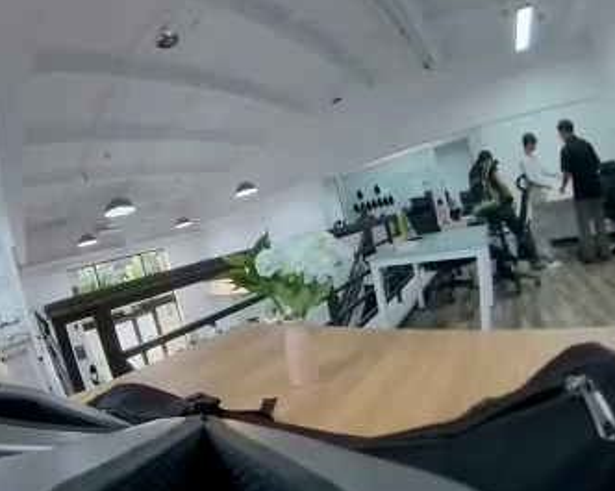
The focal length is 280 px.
The spot at pixel (149, 60): more than 20 ft from the lens or not?
no
Tell me how far into the scene the spot at pixel (156, 88) sits, measured from the camera. [feet]
11.0
How much farther from the viewer is the spot at pixel (139, 223) than the spot at pixel (78, 241)? [feet]
3.0
From the camera's viewpoint, is the spot at pixel (301, 39) closer in than the spot at pixel (414, 325)?
no
What's the camera's distance to the spot at pixel (160, 380)? [feet]
1.9
